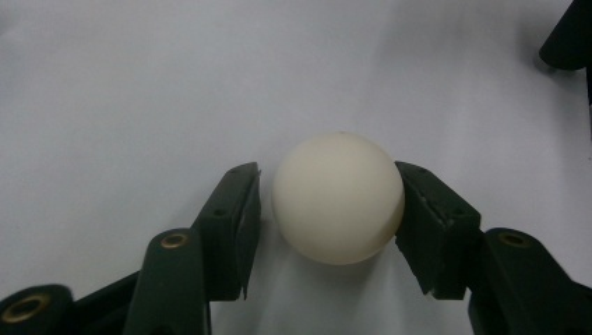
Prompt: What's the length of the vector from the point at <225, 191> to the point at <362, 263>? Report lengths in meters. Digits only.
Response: 0.055

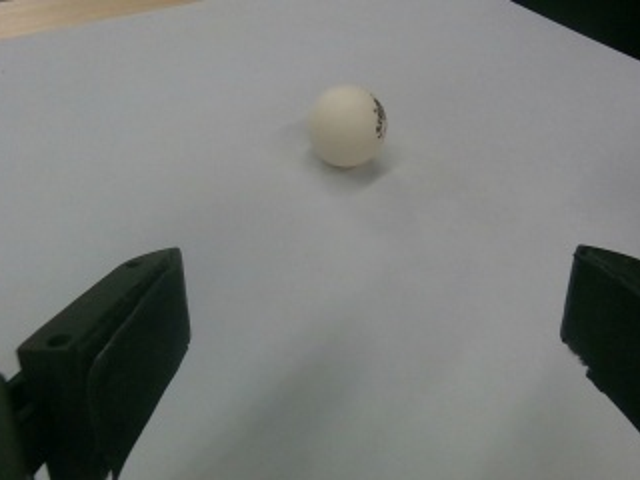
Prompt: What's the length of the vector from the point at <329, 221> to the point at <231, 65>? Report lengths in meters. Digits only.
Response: 0.140

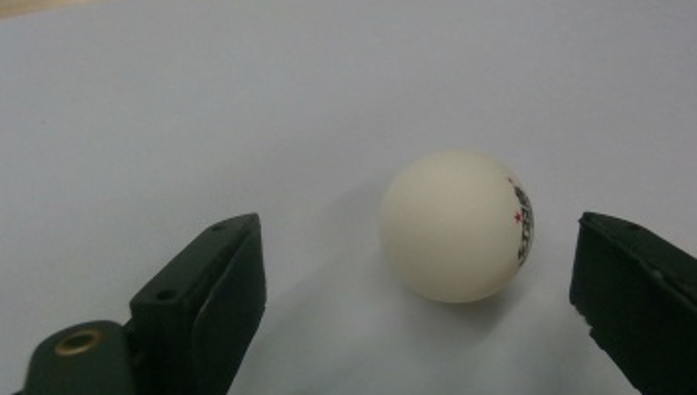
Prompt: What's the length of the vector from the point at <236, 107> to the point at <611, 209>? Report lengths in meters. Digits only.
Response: 0.141

